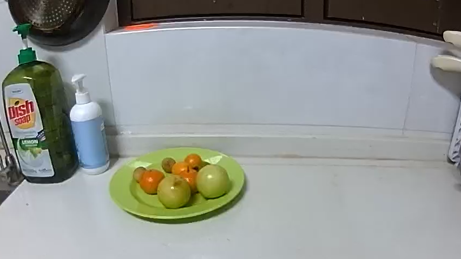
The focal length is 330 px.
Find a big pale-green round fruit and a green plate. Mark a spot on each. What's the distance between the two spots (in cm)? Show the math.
Big pale-green round fruit: at (213, 182), depth ~ 48.7 cm
Green plate: at (126, 192), depth ~ 52.1 cm
Offset in the image plane ~ 14.2 cm
Depth offset = 52.1 - 48.7 = 3.4 cm
Distance = sqrt(offset in the image plane**2 + depth offset**2) = sqrt(14.2**2 + 3.4**2) = 14.6 cm
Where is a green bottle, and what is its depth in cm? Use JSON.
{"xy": [33, 89], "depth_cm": 48.2}
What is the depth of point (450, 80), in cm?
55.2
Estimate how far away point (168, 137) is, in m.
0.641
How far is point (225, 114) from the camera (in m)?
0.628
